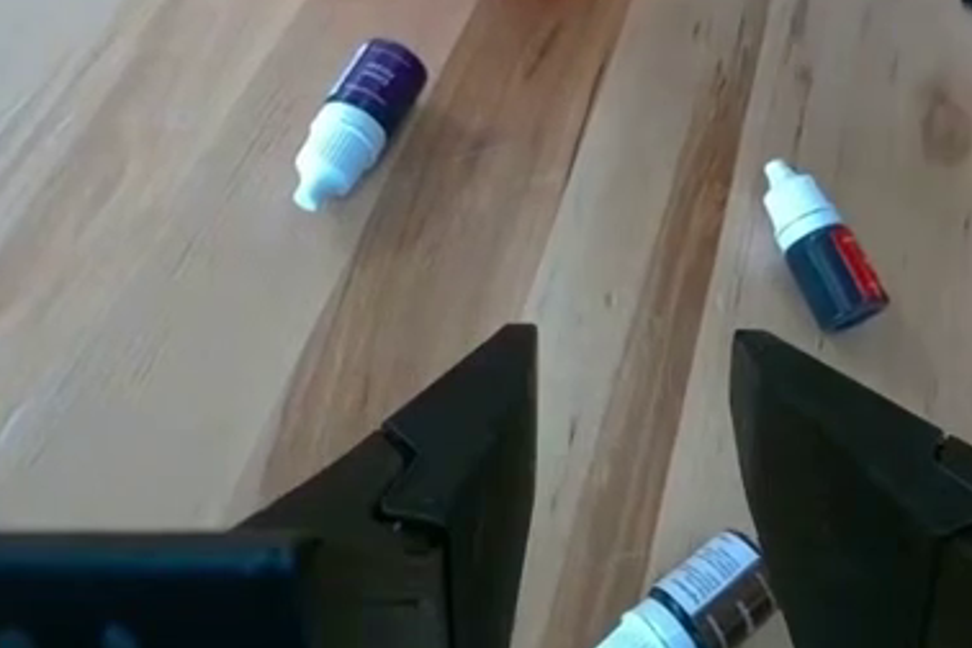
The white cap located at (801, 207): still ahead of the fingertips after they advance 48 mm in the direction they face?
Yep.
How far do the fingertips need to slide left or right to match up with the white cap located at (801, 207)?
Right by 50 mm.
